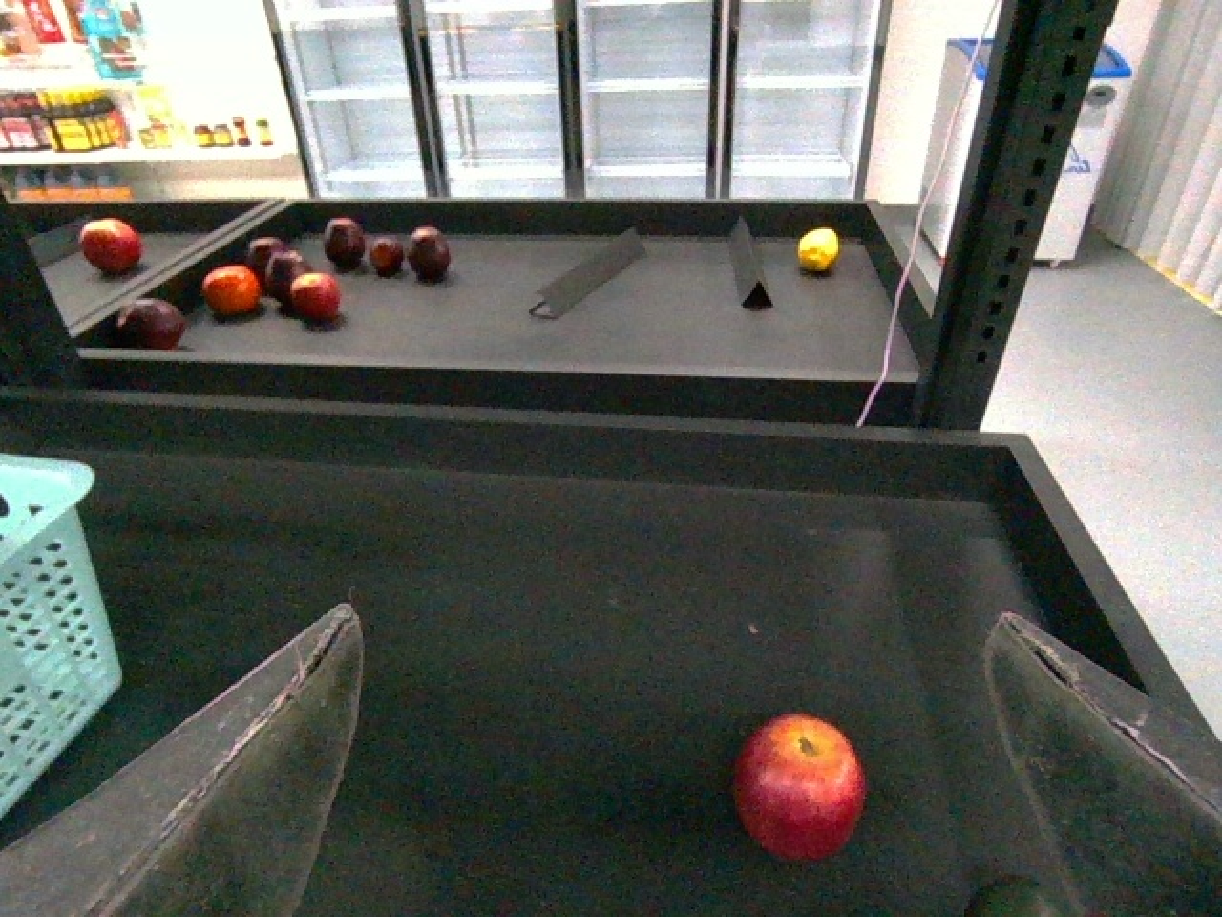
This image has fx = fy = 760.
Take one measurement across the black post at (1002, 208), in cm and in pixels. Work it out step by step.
True span ≈ 7.3 cm
Endpoints: (962, 195), (1043, 221)
Span in the image = sqrt((1043 - 962)^2 + (221 - 195)^2) = 85 px
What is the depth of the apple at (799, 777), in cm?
44.6
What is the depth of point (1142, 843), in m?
0.07
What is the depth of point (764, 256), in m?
1.39
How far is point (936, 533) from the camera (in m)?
0.74
